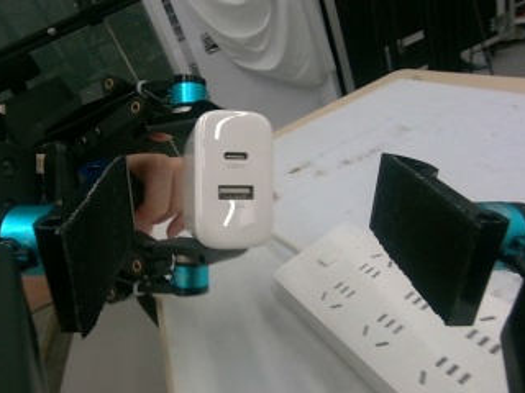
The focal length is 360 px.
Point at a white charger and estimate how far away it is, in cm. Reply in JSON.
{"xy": [228, 151], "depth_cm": 12.1}
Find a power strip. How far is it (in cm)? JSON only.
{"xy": [351, 293], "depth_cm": 25.6}
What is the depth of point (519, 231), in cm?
7.6
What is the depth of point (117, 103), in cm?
17.2
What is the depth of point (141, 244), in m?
0.157
